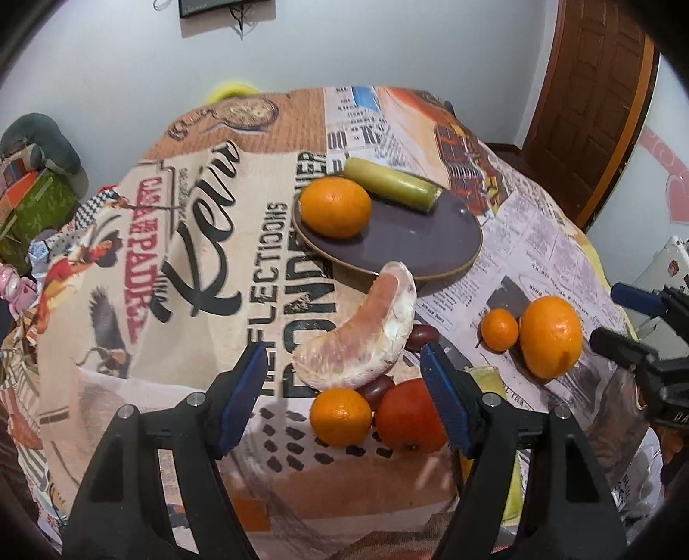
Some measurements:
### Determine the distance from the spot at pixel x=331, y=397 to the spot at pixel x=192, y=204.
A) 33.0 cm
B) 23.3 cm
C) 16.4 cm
B

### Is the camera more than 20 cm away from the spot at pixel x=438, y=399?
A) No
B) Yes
A

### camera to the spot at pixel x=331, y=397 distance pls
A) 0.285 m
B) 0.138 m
B

